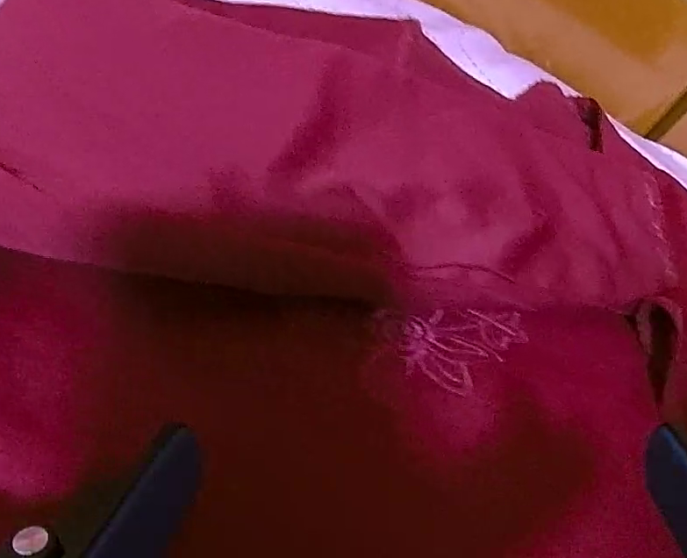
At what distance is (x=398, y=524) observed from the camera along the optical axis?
154 mm

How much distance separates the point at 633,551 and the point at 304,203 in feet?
0.626

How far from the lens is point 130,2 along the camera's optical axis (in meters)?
0.213

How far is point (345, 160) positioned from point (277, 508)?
13.7 centimetres

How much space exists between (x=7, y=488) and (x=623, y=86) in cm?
59.2

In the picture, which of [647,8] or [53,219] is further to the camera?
[647,8]

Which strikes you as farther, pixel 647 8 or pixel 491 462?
pixel 647 8

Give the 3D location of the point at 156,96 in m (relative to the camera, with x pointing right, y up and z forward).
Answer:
(-0.076, 0.071, 0.197)

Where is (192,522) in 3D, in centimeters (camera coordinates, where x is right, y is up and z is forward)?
(-4.3, -6.5, 13.2)

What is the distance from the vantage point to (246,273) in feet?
0.585

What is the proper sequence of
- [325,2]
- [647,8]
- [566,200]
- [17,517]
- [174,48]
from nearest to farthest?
[17,517] → [174,48] → [566,200] → [325,2] → [647,8]

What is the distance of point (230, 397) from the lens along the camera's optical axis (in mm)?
159

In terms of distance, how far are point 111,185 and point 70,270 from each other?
0.104ft

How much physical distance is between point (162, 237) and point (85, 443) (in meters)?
0.071

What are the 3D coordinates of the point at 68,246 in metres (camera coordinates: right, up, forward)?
(-0.089, 0.010, 0.157)

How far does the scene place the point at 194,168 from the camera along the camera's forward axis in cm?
19.0

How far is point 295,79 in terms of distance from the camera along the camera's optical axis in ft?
0.749

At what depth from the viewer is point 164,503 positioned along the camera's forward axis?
0.094 m

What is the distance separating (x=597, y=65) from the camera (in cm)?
47.5

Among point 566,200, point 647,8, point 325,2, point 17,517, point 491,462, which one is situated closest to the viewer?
point 17,517

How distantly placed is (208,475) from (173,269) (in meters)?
0.066

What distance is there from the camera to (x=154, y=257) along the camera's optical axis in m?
0.167

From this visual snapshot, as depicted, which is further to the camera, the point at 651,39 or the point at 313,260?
the point at 651,39
